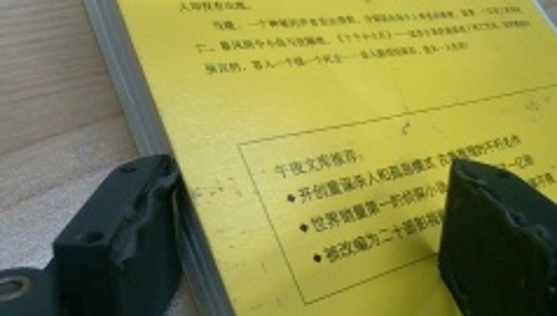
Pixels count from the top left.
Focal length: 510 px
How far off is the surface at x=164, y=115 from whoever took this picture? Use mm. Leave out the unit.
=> 91
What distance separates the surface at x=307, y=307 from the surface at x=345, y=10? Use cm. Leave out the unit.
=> 8.1
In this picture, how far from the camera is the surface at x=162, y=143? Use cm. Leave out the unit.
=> 9.3
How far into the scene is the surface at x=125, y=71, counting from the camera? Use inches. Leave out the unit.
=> 4.5
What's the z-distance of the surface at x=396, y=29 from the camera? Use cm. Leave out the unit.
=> 14.2
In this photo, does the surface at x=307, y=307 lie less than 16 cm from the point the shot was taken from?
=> Yes
